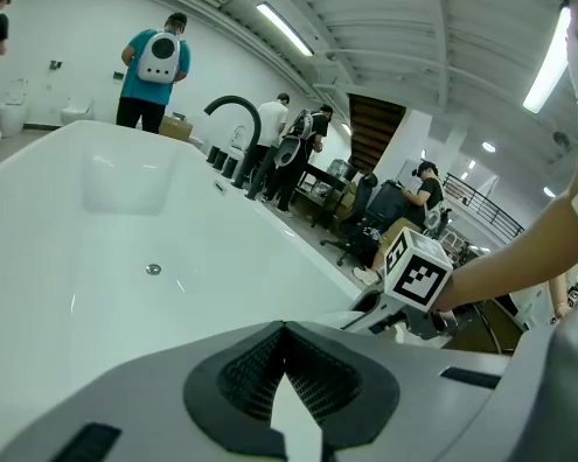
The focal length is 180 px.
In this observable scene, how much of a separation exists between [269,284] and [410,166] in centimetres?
440.8

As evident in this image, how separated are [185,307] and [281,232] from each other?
1.578ft

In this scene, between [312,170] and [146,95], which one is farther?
[312,170]

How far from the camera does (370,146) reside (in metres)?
3.868

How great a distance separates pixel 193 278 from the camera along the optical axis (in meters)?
0.648

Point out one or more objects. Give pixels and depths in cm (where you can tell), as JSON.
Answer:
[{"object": "drain", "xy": [153, 270], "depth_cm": 62.7}, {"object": "basin", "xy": [70, 278]}]

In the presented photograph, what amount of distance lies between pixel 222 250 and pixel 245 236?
122 mm

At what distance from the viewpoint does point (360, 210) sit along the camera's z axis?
201.3 cm

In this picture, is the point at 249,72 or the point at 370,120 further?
the point at 370,120

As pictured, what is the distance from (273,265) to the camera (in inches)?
17.84

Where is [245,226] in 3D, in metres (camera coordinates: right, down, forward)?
(-0.133, -0.013, 0.530)

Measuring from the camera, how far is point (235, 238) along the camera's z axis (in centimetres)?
54.8

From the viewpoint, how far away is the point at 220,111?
288.0 cm

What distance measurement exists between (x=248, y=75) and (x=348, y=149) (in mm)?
3406

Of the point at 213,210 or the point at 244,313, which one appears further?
the point at 213,210

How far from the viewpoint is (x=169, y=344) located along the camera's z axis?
42.5cm

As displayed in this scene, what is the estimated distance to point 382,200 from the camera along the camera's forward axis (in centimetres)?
274.2

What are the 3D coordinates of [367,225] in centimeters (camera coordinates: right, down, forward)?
(90.8, -6.3, 195.7)
